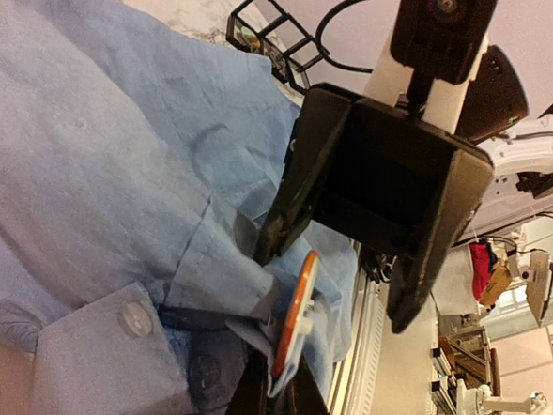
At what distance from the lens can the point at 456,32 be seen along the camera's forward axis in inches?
3.94

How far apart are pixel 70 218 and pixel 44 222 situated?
0.055 ft

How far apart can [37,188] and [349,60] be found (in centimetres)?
62.7

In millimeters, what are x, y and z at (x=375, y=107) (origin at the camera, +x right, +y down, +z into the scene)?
(45, -45, 135)

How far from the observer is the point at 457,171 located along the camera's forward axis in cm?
11.2

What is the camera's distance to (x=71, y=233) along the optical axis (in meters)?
0.156

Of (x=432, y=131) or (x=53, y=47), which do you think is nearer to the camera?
(x=432, y=131)

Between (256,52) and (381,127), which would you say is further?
(256,52)

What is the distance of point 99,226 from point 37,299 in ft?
0.193

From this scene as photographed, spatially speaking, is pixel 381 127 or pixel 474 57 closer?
pixel 474 57

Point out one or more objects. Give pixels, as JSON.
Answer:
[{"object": "white backing", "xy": [299, 300]}]

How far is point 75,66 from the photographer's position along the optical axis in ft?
0.599

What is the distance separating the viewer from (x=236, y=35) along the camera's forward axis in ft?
1.446

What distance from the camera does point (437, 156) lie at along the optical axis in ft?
0.427

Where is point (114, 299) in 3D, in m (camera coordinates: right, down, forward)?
(-0.094, 0.054, 0.165)

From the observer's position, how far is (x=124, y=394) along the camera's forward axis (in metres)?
0.148

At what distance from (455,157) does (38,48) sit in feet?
0.877

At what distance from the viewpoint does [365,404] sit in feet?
1.355
